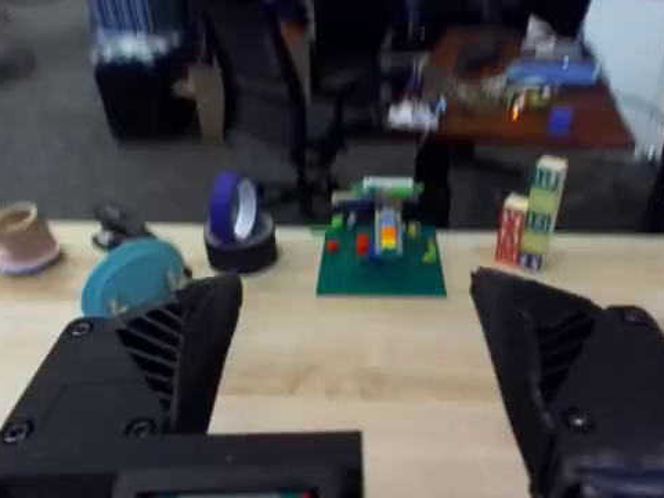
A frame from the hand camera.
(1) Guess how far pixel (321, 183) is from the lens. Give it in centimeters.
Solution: 254.7 centimeters or so.
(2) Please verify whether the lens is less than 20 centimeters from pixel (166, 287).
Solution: no
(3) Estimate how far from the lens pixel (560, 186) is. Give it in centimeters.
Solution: Roughly 58.1 centimeters from the viewpoint.
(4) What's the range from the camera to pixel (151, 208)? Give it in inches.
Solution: Roughly 107.8 inches.
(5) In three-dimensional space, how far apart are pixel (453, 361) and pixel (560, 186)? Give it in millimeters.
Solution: About 245 millimeters.
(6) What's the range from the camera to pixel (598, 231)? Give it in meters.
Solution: The depth is 2.300 meters.
